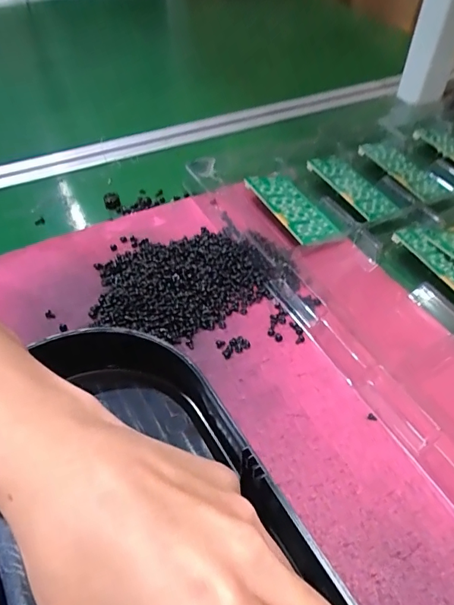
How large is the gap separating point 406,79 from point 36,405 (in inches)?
21.62

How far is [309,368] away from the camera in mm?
296

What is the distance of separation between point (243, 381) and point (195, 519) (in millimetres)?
134

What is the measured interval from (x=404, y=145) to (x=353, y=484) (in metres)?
0.364

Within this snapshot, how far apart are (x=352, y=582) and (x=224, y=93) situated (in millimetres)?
1017

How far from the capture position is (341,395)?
0.930ft

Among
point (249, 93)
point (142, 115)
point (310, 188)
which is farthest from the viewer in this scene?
point (249, 93)

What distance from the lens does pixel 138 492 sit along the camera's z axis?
16.2 centimetres

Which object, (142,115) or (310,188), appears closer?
(310,188)

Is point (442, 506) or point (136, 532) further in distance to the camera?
point (442, 506)

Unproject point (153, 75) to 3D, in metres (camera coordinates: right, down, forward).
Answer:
(-0.122, -0.374, 0.749)

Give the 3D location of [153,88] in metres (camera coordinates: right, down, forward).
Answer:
(-0.120, -0.349, 0.743)

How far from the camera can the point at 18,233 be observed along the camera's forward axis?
44.2cm

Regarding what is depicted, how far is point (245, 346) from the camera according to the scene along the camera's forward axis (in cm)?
30.7

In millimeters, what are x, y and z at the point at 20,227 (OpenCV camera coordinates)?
(-196, -71, 431)

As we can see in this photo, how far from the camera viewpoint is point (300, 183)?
440mm

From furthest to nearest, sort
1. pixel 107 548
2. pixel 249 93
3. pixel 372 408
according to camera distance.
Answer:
pixel 249 93
pixel 372 408
pixel 107 548

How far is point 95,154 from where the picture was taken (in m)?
0.488

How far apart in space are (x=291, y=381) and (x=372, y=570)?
110mm

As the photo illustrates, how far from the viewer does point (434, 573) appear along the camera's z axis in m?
0.220

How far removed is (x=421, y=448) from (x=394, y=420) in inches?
0.82

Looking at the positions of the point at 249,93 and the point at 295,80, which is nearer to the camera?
the point at 249,93

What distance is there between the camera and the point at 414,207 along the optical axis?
1.288 ft
